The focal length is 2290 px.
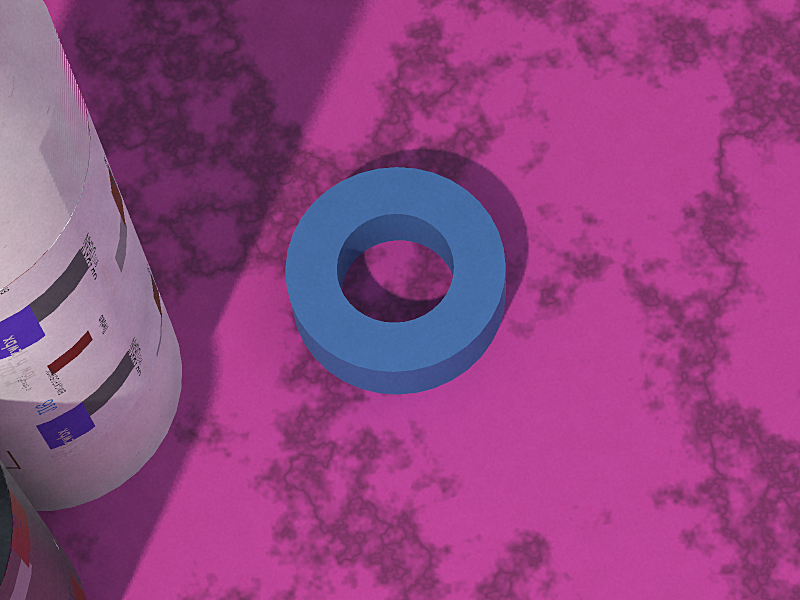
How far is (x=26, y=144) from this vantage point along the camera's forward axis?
45.5 centimetres

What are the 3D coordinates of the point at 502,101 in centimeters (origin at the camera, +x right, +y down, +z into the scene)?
(3.0, -5.7, 66.3)

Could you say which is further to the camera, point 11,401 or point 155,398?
point 155,398

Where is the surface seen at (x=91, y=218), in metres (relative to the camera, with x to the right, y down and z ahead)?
(-0.068, -0.018, 0.505)

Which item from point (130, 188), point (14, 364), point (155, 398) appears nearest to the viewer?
point (14, 364)

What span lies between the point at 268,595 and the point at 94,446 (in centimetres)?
6.4

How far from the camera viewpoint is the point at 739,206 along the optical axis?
648 millimetres

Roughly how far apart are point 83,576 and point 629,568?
14.7 cm

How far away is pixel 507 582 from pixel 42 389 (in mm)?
143

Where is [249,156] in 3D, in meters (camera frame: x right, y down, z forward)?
(-0.043, -0.041, 0.660)

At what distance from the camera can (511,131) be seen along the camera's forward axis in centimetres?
65.9

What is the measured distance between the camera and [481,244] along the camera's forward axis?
627mm

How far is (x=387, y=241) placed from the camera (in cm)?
64.9

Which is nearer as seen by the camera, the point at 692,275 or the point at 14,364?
the point at 14,364

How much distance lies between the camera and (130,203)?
0.657 m

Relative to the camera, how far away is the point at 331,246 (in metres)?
0.628

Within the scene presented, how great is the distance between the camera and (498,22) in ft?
2.206

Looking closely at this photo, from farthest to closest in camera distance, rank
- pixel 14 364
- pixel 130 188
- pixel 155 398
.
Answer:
pixel 130 188 → pixel 155 398 → pixel 14 364

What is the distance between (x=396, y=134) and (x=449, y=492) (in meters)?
0.108

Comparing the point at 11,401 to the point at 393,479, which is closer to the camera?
the point at 11,401

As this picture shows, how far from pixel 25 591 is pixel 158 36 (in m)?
0.206

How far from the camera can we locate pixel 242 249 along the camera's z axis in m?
0.650

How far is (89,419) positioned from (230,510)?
0.208 ft
